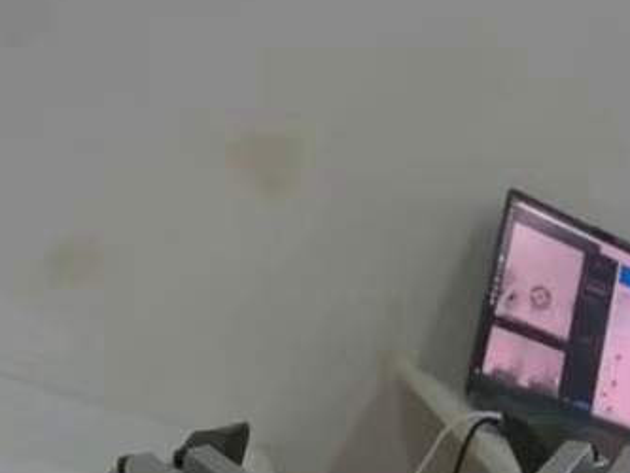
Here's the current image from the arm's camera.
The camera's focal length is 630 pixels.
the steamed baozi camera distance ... not in frame
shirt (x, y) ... not in this picture
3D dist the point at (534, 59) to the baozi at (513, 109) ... not found
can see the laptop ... yes
